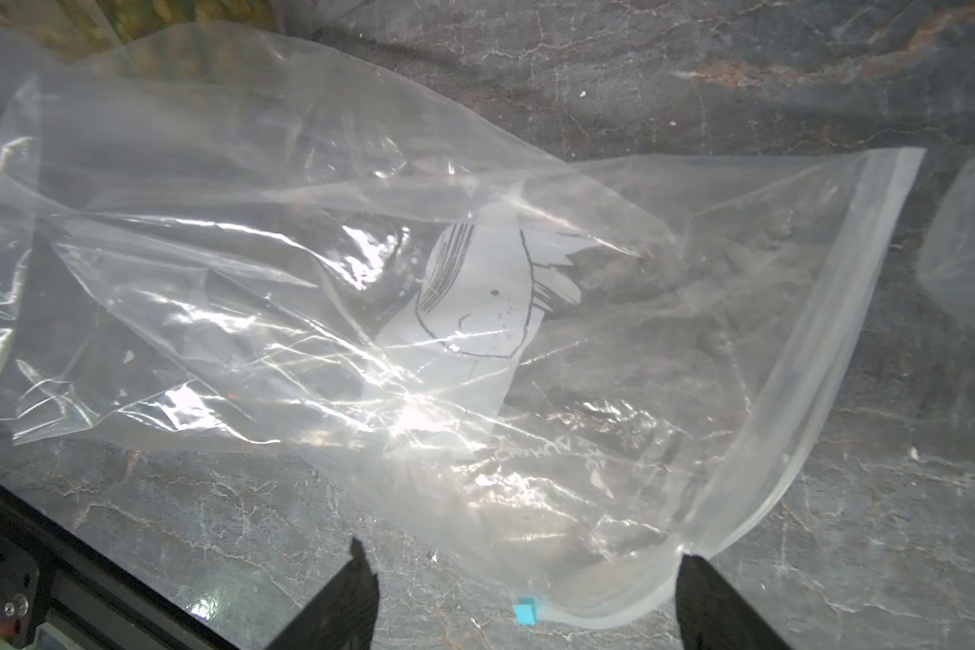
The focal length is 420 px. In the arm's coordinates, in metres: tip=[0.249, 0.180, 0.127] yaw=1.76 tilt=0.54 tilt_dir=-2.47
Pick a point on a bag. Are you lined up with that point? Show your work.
Bag: at (512, 399)
Where the gripper would land: (591, 452)
Error right in the picture ≈ -0.040 m
Error up in the picture ≈ 0.023 m
Picture right, in the arm's axes = (cos(yaw), sin(yaw)) = (cos(1.76), sin(1.76)) = (-0.188, 0.982)
Picture up, in the arm's axes = (-sin(yaw), cos(yaw)) = (-0.982, -0.188)
Move = error right × picture right + error up × picture up = -0.040 × (-0.188, 0.982) + 0.023 × (-0.982, -0.188) = (-0.015, -0.044) m
Target = tip + move = (0.249, 0.180) + (-0.015, -0.044) = (0.234, 0.136) m
Distance to move = √((-0.015)² + (-0.044)²) = 0.046 m
Lined up (within 0.02 m)? 0.046 ≥ 0.02, so no
